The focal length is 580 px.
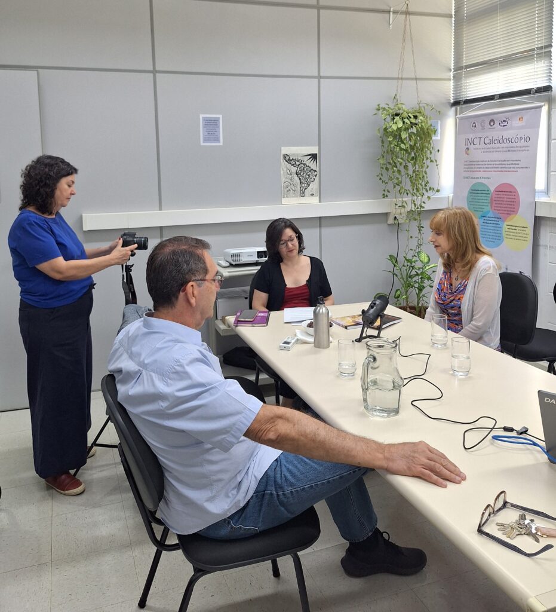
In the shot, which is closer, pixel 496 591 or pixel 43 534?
pixel 496 591

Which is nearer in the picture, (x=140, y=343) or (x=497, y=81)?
(x=140, y=343)

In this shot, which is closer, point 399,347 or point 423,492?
point 423,492

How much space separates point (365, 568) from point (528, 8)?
404 cm

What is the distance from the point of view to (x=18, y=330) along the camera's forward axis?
398 centimetres

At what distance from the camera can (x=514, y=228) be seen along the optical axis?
4.49 metres

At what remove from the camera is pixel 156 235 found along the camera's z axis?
4.30 metres

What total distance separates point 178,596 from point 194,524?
0.70 metres

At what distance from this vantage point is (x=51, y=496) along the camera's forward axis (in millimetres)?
2912

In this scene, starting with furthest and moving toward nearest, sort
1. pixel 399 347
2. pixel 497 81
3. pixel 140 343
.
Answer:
pixel 497 81 → pixel 399 347 → pixel 140 343

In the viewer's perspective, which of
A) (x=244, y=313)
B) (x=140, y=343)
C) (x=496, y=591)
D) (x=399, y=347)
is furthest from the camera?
(x=244, y=313)

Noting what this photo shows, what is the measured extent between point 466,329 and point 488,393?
3.04ft

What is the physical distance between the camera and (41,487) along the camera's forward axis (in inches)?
118

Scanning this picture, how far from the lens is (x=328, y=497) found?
210cm

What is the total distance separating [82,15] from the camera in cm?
387

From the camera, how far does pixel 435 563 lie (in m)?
2.30

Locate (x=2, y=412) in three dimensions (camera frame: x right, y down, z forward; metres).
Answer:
(-1.91, 0.73, 4.04)

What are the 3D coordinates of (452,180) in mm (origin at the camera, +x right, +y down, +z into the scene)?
(1548, -1110, 5180)

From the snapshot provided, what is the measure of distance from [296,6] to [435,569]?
3.94 metres

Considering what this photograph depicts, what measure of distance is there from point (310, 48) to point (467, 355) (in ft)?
10.4

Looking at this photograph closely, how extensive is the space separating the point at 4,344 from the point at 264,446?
2.78 metres

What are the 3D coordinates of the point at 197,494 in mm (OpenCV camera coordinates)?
(-227, 535, 1658)

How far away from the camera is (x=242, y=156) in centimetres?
443
